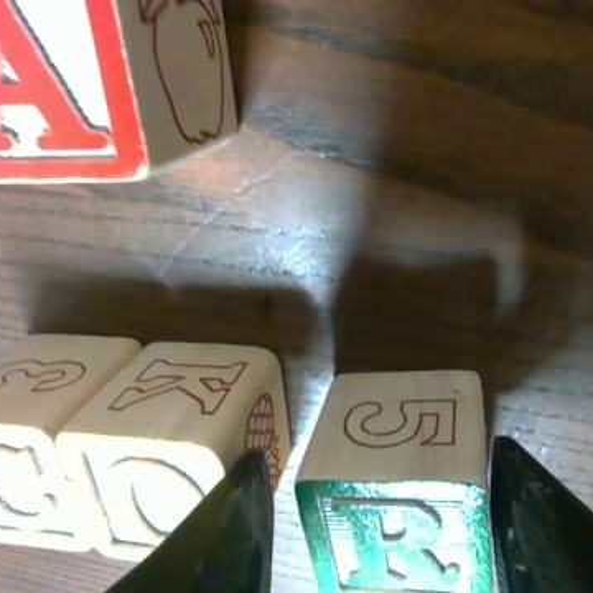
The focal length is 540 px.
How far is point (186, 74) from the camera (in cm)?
7.4
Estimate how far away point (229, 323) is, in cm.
10.9
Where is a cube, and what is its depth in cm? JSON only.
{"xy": [76, 88], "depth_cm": 6.3}
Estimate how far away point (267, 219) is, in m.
0.099
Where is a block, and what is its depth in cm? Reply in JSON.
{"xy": [394, 463], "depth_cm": 8.4}
